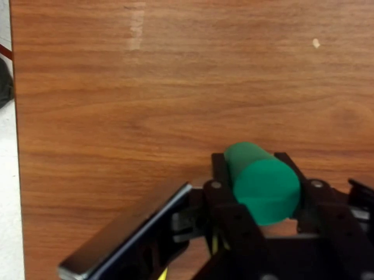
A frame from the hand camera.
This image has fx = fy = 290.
The green cylindrical block @ x=267, y=190 or pixel x=127, y=35: which one is farther away from the camera?
Answer: Pixel x=127, y=35.
i need the depth for pixel x=217, y=267
In mm, please. A rough figure will do.
Answer: 83 millimeters.
How far is pixel x=353, y=84 from the green cylindrical block @ x=267, y=190, in mm? A rough figure will do.
Answer: 100 millimeters.
Estimate how far pixel x=127, y=35 lies from pixel x=26, y=151 in the physical scene. In mm, please. A rough figure will do.
Answer: 100 millimeters.
closer to camera: pixel x=287, y=196 or pixel x=353, y=84?
Answer: Pixel x=287, y=196.
Range to pixel x=26, y=151, in mm? A rough figure will do.
Answer: 192 millimeters.
